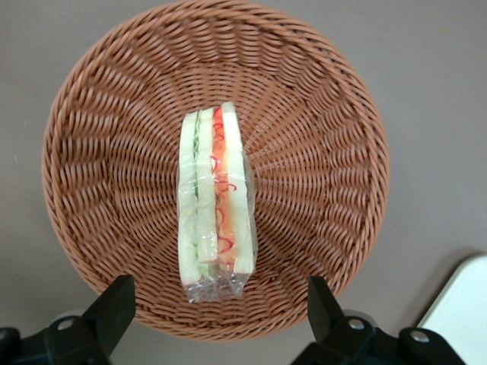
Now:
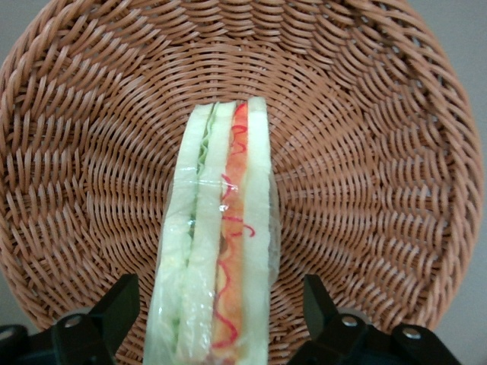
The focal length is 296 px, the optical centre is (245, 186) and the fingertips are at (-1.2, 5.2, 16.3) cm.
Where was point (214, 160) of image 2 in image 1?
[204, 148]
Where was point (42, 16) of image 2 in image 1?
[75, 70]
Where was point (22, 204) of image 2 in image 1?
[73, 203]
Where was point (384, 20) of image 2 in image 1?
[301, 40]
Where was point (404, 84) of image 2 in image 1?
[324, 79]
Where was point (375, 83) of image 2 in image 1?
[307, 80]
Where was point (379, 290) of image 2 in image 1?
[337, 227]
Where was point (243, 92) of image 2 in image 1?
[218, 100]
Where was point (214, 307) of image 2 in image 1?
[217, 232]
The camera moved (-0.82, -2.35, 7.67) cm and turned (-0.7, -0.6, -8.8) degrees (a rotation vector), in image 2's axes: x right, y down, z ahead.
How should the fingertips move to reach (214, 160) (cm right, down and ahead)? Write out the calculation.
In image 1: (204, 148)
Lens distortion: small
Without the rotation = (204, 148) rotated by (0.7, 0.6, 8.8) degrees = (214, 139)
Disparity in y = 139 - 160 = -21 px
Pixels from centre = 139 - 186 = -47 px
Depth = (focal length * move down - pixels from centre * move ahead) / disparity = (296 * (-2.35) - (-47) * 7.67) / (-21) = (-695.6 - (-360.49)) / (-21) = -335.11 / (-21) = 16.0 cm
Right of the camera = (x - centre x) * depth / focal length = (214 - 245) * 16.0 / 296 = -1.7 cm
Down from the camera = (y - centre y) * depth / focal length = (160 - 186) * 16.0 / 296 = -1.4 cm
From the fingertips = (right, down, depth) - fingertips = (-1.7, -1.4, 16.0) - (-1.2, 5.2, 16.3) = (-0.5, -6.6, -0.3) cm
Between the fingers? no
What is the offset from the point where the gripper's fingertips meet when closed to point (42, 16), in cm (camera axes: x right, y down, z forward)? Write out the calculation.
In image 1: (75, 70)
Lens distortion: small
Without the rotation = (75, 70) rotated by (0.7, 0.6, 8.8) degrees = (98, 42)
Disparity in x = 98 - 42 = 56 px
Pixels from centre = 98 - 245 = -147 px
Depth = (focal length * move right - pixels from centre * move ahead) / disparity = (296 * (-0.82) - (-147) * 7.67) / 56 = (-242.72 - (-1127.49)) / 56 = 884.77 / 56 = 15.8 cm
Right of the camera = (x - centre x) * depth / focal length = (42 - 245) * 15.8 / 296 = -10.8 cm
Down from the camera = (y - centre y) * depth / focal length = (16 - 186) * 15.8 / 296 = -9.1 cm
From the fingertips = (right, down, depth) - fingertips = (-10.8, -9.1, 15.8) - (-1.2, 5.2, 16.3) = (-9.6, -14.3, -0.5) cm
Between the fingers? no
